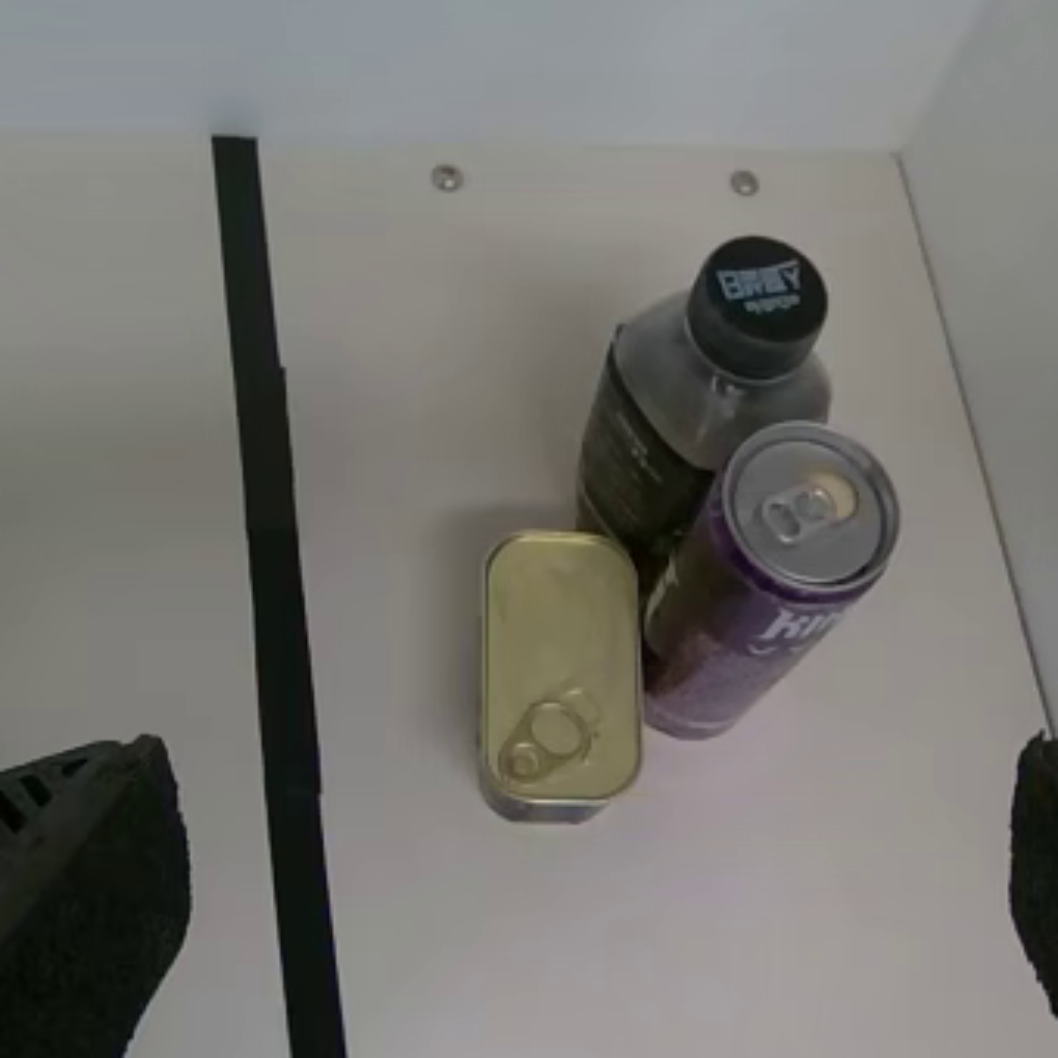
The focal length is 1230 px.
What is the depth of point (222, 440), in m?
0.479
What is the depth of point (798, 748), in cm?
49.6
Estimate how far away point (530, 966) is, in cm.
44.4
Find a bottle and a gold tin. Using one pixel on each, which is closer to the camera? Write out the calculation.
Bottle: pixel (692, 396), depth ≈ 38.1 cm
Gold tin: pixel (561, 658), depth ≈ 43.3 cm
Comparison: 38.1 < 43.3
Closer to the camera: bottle
